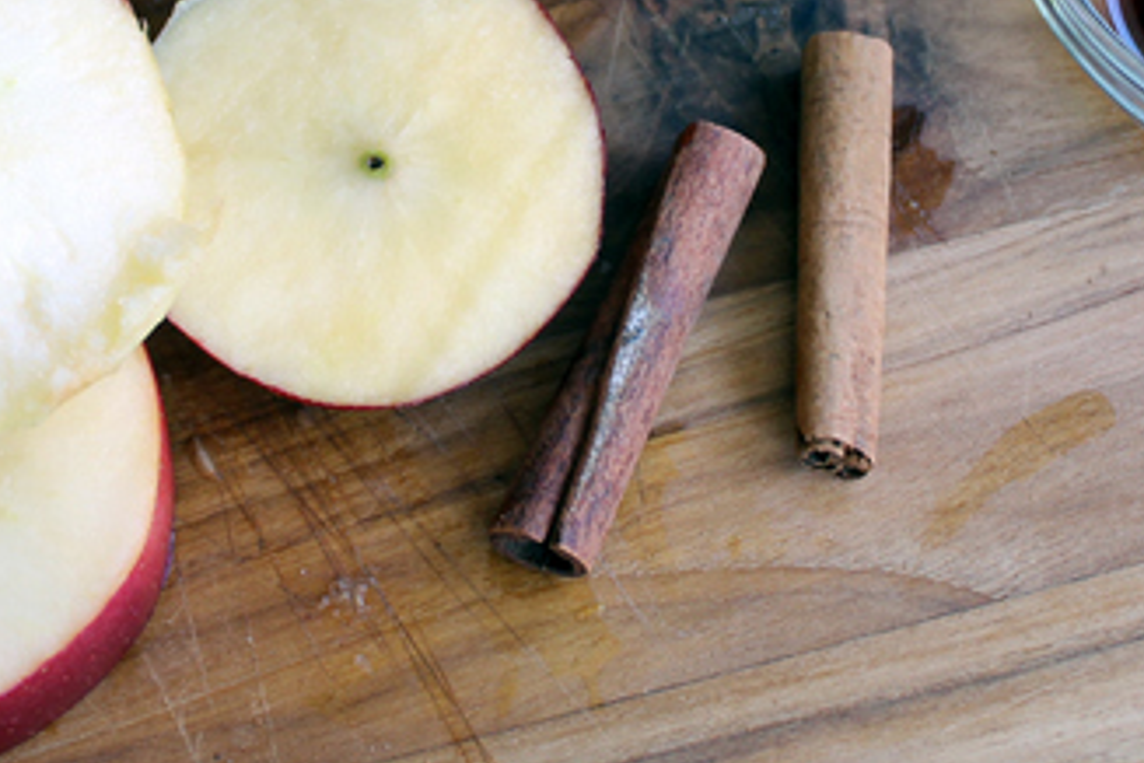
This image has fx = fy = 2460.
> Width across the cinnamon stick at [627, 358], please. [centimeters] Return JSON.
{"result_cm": 1.2}
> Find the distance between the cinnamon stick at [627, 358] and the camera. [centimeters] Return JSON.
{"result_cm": 30.8}
